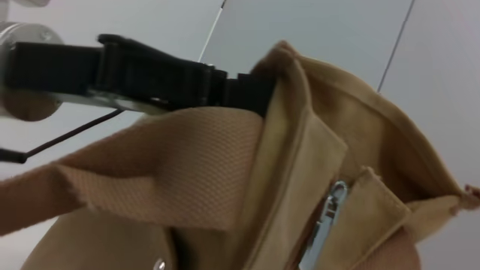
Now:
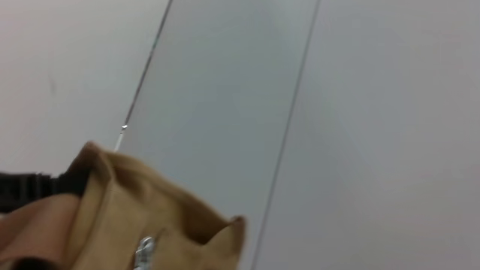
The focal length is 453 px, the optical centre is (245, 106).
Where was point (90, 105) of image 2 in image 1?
[188, 1]
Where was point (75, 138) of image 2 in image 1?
[172, 32]
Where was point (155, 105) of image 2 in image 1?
[252, 7]
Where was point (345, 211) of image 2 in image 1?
[464, 130]
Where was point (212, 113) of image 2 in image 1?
[318, 18]
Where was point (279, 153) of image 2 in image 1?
[393, 65]
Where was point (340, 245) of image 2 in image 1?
[454, 163]
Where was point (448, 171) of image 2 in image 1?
out of view
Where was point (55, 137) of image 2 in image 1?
[155, 29]
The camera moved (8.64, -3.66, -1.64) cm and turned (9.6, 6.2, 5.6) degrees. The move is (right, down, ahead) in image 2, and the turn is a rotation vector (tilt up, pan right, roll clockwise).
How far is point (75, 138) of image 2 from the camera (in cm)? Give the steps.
In image 1: (172, 32)
Lens distortion: small
Corrected for the turn = (172, 32) rotated by (-9.6, -6.2, -5.6) degrees = (118, 118)
Parallax in x = 118 − 75 = 43 px
Pixels from centre = 118 − 245 = -127 px
Depth = (focal length × move right − pixels from centre × move ahead) ÷ parallax = (453 × 8.64 − (-127) × (-1.64)) ÷ 43 = (3913.92 − 208.28) ÷ 43 = 3705.64 ÷ 43 = 86.2 cm
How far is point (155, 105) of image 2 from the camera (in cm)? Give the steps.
In image 1: (252, 7)
Lens distortion: small
Corrected for the turn = (252, 7) rotated by (-9.6, -6.2, -5.6) degrees = (197, 86)
Parallax in x = 197 − 155 = 42 px
Pixels from centre = 197 − 245 = -48 px
Depth = (focal length × move right − pixels from centre × move ahead) ÷ parallax = (453 × 8.64 − (-48) × (-1.64)) ÷ 42 = (3913.92 − 78.72) ÷ 42 = 3835.2 ÷ 42 = 91.3 cm
